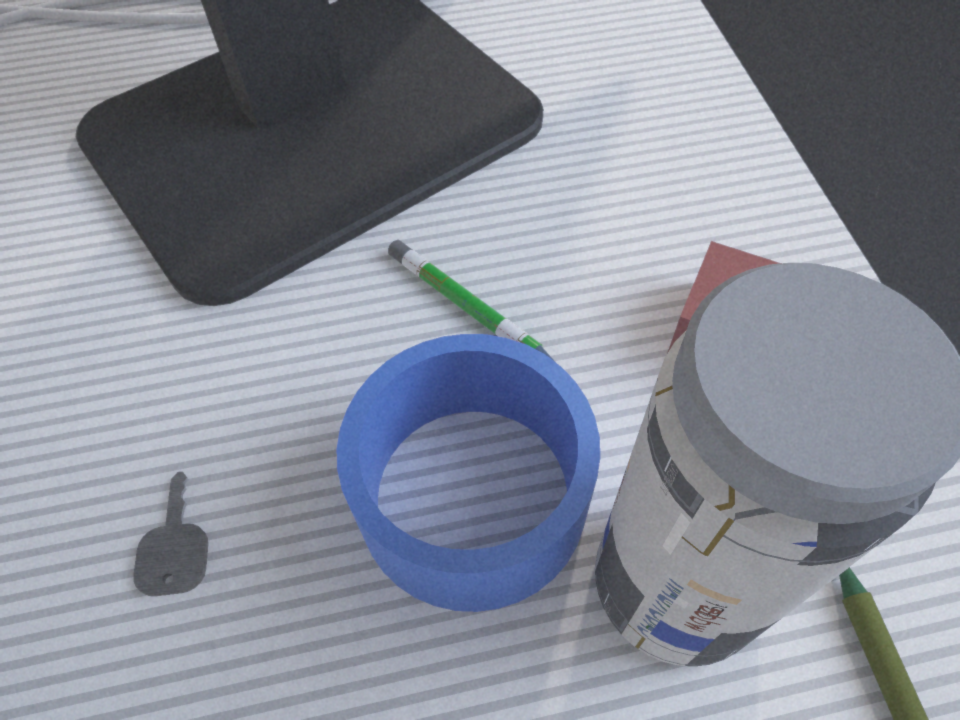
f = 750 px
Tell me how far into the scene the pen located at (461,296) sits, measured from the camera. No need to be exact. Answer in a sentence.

That's 34 centimeters.

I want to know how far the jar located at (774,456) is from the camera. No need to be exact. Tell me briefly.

About 14 centimeters from the camera.

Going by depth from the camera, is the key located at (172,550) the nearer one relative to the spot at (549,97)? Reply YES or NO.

YES

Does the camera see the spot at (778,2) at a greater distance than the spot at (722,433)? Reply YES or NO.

YES

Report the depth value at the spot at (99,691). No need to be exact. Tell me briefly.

About 26 centimeters.

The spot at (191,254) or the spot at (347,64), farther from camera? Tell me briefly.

Probably the spot at (347,64).

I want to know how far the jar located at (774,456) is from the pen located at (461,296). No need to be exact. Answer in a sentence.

They're about 22 centimeters apart.

